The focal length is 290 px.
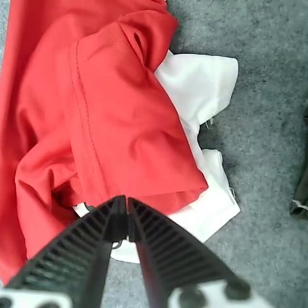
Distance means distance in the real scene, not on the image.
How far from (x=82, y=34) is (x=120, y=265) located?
0.656 feet

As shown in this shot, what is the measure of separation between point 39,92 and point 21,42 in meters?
0.034

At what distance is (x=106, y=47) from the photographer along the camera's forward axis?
0.573ft

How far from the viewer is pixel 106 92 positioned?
181 mm

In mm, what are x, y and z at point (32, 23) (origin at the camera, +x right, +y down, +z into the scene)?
(-83, -90, 196)

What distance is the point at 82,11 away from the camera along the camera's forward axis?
202mm

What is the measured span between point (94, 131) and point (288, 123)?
0.159m

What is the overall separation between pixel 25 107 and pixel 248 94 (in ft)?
0.569

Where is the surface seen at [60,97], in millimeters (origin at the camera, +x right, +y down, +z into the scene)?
(-65, -39, 198)

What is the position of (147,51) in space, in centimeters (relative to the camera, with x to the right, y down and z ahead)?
(-0.5, -6.8, 19.2)

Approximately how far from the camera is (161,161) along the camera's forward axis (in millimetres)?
191

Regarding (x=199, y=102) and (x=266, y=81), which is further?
(x=266, y=81)

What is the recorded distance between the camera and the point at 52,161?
0.201 metres

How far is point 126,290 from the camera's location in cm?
27.2

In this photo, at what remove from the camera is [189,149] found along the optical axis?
209 millimetres

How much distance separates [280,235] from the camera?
25.4 cm

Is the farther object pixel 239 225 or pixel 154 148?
pixel 239 225

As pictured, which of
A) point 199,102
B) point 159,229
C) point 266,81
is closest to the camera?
point 159,229

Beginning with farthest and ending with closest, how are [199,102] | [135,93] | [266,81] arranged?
1. [266,81]
2. [199,102]
3. [135,93]

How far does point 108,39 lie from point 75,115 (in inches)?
2.04

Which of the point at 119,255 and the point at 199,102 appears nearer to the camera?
the point at 199,102

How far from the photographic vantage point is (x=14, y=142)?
200 millimetres

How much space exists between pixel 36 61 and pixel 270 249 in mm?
240
